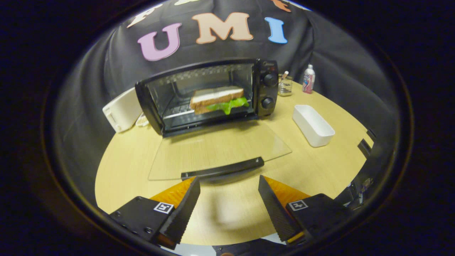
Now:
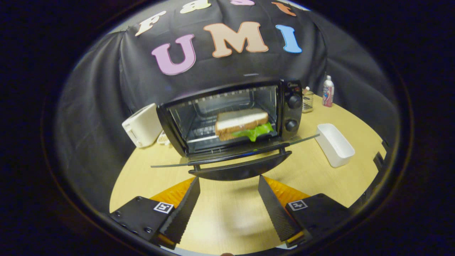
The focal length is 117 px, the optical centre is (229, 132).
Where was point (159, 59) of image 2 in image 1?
[144, 47]
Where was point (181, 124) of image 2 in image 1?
[158, 101]
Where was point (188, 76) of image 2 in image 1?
[170, 61]
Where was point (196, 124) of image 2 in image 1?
[173, 104]
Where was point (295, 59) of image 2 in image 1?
[279, 49]
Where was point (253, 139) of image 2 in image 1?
[227, 112]
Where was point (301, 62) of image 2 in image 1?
[285, 52]
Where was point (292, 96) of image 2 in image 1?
[268, 74]
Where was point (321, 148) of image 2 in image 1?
[298, 126]
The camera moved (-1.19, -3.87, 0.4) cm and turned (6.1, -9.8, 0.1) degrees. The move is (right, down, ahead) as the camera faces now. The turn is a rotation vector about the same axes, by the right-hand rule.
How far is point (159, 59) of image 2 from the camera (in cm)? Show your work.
Same point in image 1: (144, 47)
Lens distortion: too large to triangulate
Depth by eye ≈ 48.5 cm
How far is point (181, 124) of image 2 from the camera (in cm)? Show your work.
Same point in image 1: (158, 101)
Lens distortion: too large to triangulate
Depth by eye ≈ 28.4 cm
